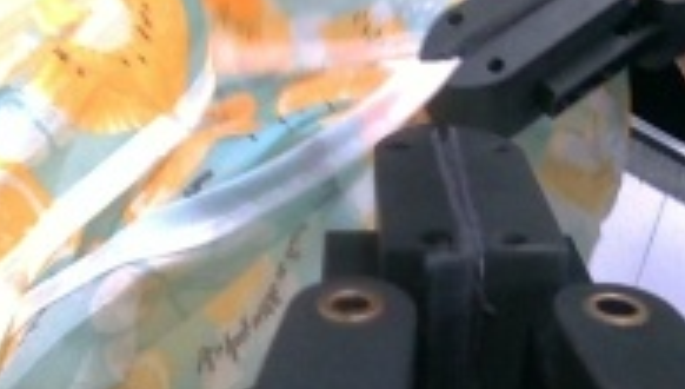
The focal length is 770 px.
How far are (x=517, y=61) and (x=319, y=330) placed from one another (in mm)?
89

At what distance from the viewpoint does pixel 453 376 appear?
8.3 centimetres

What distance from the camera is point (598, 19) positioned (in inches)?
5.89

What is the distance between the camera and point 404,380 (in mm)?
68

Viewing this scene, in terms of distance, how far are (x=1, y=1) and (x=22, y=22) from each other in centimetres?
2.5

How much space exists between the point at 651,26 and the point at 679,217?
417 millimetres

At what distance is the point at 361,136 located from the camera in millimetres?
148

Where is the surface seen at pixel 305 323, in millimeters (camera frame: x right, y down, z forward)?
(-4, 13, 78)

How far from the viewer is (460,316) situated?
0.083 m

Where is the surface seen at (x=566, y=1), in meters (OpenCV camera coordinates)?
(0.045, -0.038, 0.153)

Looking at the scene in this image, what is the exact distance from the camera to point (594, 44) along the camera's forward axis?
152mm

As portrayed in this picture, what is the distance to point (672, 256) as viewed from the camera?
0.501m

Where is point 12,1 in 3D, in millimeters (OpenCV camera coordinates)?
(-216, -125, 530)

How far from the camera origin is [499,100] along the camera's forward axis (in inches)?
5.80

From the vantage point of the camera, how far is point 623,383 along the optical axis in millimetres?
66
